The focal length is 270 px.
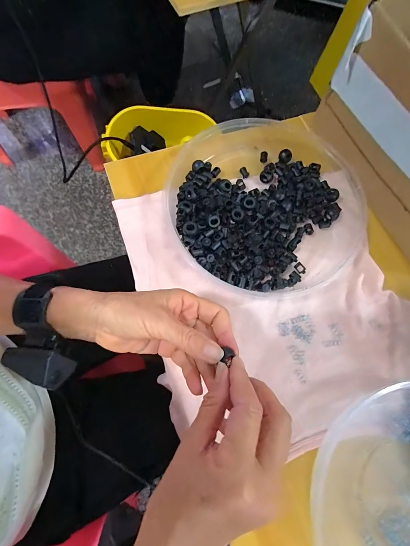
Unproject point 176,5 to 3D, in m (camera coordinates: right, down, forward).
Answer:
(-0.049, -0.463, 0.467)

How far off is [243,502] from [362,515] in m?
0.20

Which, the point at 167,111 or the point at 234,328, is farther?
the point at 167,111

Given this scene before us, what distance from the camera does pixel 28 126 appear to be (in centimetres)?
99.6

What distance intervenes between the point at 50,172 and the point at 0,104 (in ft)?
0.86

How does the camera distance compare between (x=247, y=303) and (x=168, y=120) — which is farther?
(x=168, y=120)

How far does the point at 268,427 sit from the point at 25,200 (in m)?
1.01

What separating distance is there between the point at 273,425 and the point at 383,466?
189 millimetres

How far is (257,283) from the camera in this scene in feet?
1.01

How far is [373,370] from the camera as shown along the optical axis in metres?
0.30

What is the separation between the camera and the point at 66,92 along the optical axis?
68.5 centimetres

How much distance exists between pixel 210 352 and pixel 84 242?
757 millimetres

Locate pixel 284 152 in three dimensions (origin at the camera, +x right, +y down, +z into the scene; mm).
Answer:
(107, -163, 365)

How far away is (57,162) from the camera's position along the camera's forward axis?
925 millimetres

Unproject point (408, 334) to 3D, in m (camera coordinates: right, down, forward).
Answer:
(0.238, 0.072, 0.318)

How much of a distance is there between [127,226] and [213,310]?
0.16 m

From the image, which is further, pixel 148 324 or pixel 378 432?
pixel 378 432

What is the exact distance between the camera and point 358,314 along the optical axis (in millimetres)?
320

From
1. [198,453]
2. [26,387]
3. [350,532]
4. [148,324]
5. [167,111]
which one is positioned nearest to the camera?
[198,453]

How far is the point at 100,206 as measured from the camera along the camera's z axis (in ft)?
2.99

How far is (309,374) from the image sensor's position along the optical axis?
29.7 cm

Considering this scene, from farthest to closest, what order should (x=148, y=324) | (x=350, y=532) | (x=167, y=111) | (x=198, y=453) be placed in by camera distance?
1. (x=167, y=111)
2. (x=350, y=532)
3. (x=148, y=324)
4. (x=198, y=453)

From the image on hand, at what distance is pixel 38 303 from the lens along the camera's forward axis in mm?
249
